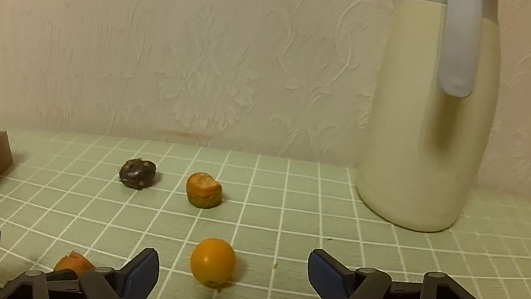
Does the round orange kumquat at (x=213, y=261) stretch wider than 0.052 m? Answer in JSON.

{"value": false}

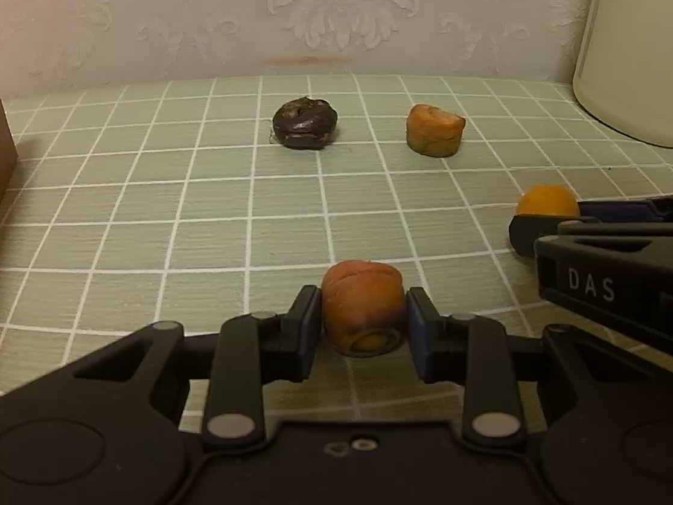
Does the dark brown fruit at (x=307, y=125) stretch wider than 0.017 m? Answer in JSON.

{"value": true}

